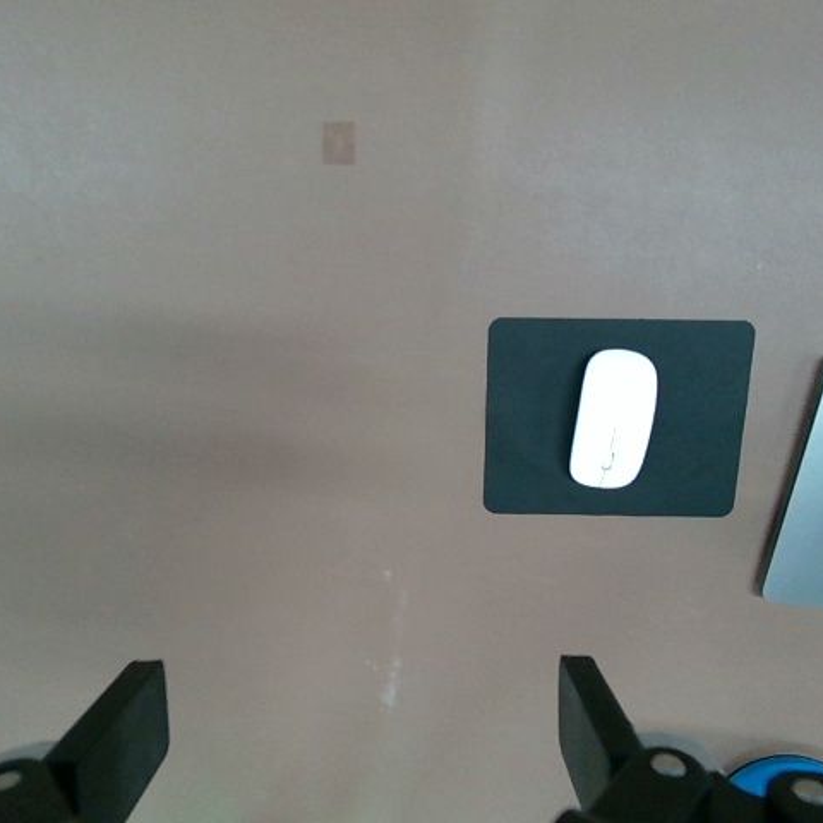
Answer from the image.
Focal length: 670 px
Tool tip moves 300 mm along its heading. Still short of the mouse afterwards?
yes
The mouse relative to the end effector axis, up/down, as seen from the wrist camera?
up: 47 mm
The mouse sideways from the fingers: how far?
right: 175 mm
